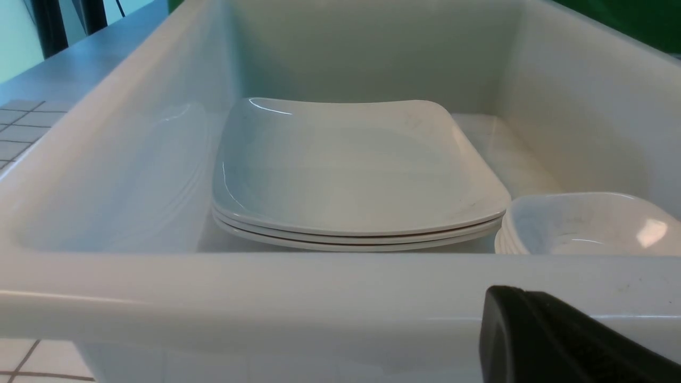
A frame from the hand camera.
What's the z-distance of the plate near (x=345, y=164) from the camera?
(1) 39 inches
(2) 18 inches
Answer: 2
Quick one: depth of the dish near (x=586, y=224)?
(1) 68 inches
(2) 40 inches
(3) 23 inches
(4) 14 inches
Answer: 4
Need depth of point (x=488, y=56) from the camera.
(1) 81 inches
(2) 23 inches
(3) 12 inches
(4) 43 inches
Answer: 2
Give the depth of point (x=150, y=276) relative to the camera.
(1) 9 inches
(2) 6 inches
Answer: 2
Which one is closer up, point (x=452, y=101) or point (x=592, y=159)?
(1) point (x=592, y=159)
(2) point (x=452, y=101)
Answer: 1
